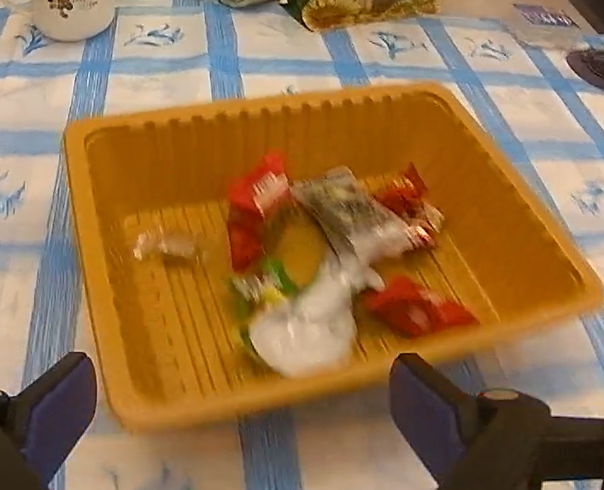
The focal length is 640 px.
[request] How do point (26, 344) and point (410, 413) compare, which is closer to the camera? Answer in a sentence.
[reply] It looks like point (410, 413) is nearer.
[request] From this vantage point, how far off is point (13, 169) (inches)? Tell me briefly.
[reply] Depth: 17.0 inches.
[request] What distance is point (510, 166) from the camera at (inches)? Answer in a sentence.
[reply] I'd say 16.0 inches.
